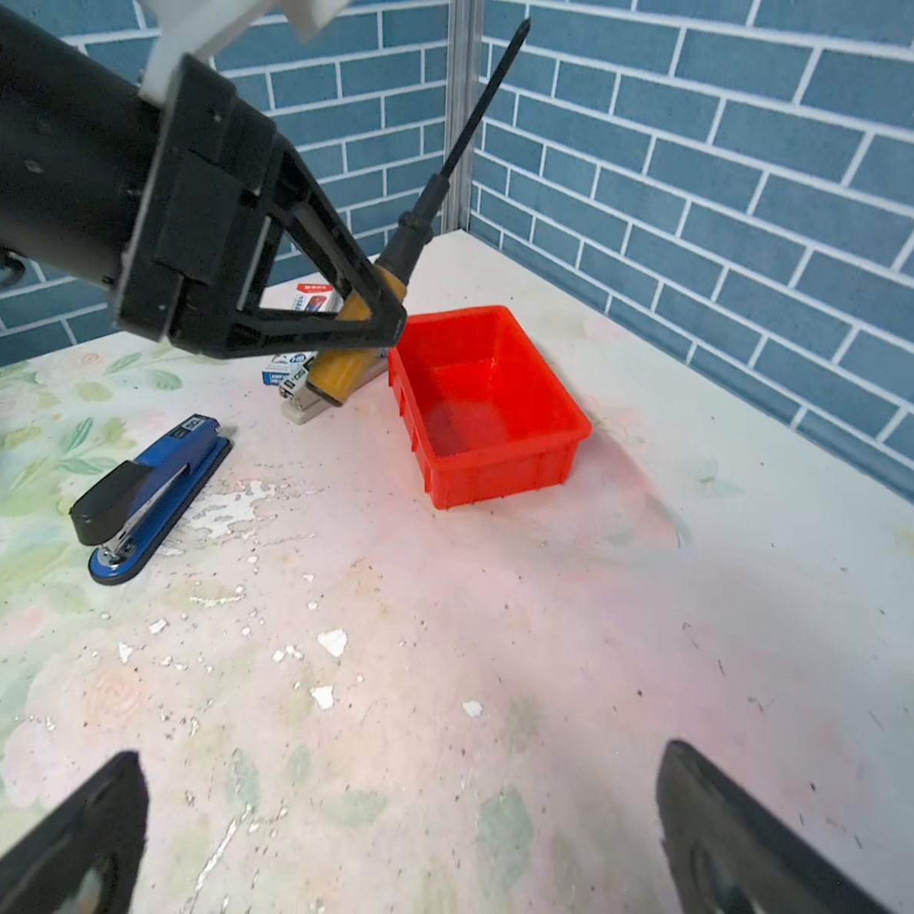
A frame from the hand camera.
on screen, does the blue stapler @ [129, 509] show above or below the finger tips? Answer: above
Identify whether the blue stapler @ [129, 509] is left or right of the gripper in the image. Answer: left
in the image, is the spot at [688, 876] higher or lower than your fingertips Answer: lower
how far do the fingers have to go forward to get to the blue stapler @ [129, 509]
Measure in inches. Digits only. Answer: 10.7
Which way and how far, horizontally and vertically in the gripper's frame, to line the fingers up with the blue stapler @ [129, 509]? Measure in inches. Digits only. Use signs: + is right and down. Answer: [-7.5, 4.2]
